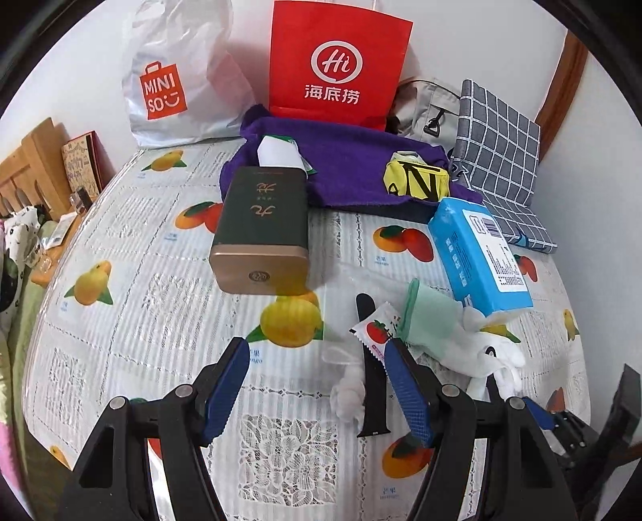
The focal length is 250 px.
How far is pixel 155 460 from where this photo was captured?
0.13 meters

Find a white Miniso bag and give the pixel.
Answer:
(176,76)

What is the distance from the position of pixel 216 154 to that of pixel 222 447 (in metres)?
0.40

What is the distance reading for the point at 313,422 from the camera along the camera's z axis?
0.17 metres

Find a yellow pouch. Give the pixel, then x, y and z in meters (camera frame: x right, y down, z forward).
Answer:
[415, 178], at (0.146, -0.149, 0.325)

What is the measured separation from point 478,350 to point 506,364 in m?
0.05

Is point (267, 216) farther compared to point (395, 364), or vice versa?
point (267, 216)

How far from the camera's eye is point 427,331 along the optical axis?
0.713ft

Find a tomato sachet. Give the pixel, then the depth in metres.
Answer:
(375, 330), 0.206 metres

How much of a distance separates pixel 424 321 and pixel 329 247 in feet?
0.42

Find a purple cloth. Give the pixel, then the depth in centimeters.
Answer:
[353, 164], 36.4 centimeters

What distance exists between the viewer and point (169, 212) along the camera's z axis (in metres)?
0.27

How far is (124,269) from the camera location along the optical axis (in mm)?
220

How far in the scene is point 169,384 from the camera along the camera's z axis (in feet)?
0.56

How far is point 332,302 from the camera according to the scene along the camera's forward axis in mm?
236

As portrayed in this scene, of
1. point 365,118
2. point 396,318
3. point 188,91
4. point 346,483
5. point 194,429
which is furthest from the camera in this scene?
point 365,118

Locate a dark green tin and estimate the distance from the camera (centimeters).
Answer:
[263, 228], 19.2 centimeters

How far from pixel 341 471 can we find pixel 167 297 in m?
0.23

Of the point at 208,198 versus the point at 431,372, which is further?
the point at 208,198

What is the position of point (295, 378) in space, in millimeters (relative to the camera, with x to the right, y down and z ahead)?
(-18, 83, 192)

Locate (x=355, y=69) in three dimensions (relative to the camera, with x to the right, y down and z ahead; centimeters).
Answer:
(6.4, -35.3, 30.0)

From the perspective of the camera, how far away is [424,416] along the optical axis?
6.4 centimetres

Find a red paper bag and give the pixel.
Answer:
[341, 60]
